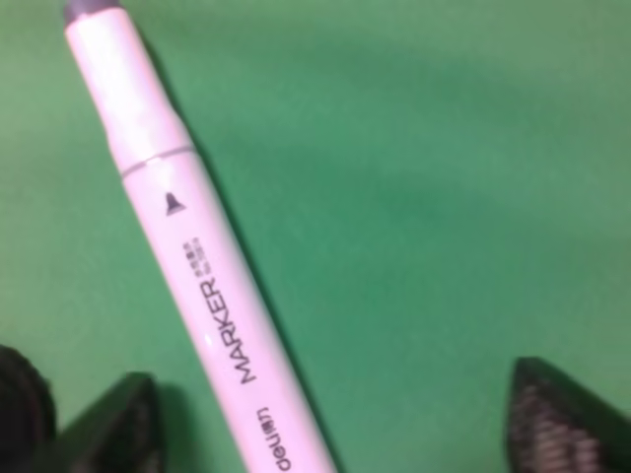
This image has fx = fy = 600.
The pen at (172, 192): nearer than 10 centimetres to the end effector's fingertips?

Yep

